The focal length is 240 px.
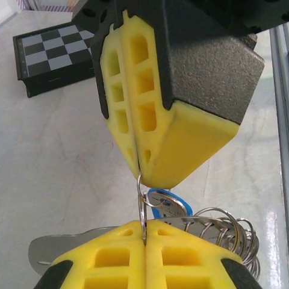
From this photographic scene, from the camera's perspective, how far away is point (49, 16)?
0.677 m

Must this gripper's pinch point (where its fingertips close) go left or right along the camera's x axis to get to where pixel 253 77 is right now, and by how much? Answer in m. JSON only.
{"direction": "right", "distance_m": 0.042}

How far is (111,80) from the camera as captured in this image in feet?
0.330

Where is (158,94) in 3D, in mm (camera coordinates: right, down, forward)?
(5, -16, 77)

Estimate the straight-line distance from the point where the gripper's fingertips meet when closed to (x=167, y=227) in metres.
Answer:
0.014

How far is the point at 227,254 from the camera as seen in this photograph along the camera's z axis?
0.066 meters

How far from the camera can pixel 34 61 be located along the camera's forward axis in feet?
1.479

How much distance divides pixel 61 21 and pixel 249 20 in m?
0.686

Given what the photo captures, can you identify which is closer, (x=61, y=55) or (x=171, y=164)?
(x=171, y=164)

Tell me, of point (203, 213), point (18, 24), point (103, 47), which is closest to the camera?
point (103, 47)

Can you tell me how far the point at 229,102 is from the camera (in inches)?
3.30

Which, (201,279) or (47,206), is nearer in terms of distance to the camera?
(201,279)

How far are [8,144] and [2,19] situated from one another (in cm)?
52.2

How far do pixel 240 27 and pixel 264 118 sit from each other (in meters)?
0.314

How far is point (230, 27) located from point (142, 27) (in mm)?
33

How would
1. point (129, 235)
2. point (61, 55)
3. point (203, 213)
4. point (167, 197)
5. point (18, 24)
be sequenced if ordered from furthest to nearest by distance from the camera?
point (18, 24) → point (61, 55) → point (203, 213) → point (167, 197) → point (129, 235)

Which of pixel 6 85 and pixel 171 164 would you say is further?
pixel 6 85

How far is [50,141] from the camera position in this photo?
14.62 inches

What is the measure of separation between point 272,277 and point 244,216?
0.064 meters

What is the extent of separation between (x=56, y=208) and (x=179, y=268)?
0.271 meters

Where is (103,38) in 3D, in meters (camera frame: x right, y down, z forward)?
(-0.017, -0.044, 0.099)

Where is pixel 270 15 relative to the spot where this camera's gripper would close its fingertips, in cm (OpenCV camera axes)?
(5.0, -8.8, 0.2)

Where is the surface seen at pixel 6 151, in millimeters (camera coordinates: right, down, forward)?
(-215, 11, 365)

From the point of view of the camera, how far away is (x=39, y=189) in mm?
318

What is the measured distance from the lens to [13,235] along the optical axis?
280 millimetres

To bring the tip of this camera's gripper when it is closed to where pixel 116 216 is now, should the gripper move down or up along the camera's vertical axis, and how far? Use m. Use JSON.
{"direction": "down", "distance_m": 0.052}

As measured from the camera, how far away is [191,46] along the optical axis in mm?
73
